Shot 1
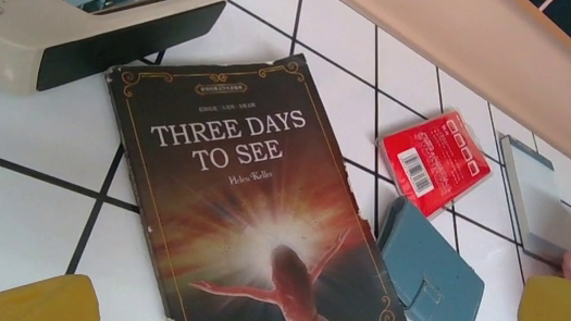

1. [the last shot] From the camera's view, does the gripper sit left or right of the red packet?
Left.
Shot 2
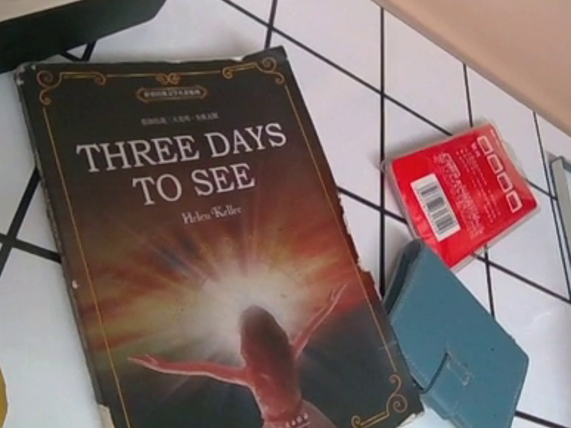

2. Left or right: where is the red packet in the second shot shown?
Right.
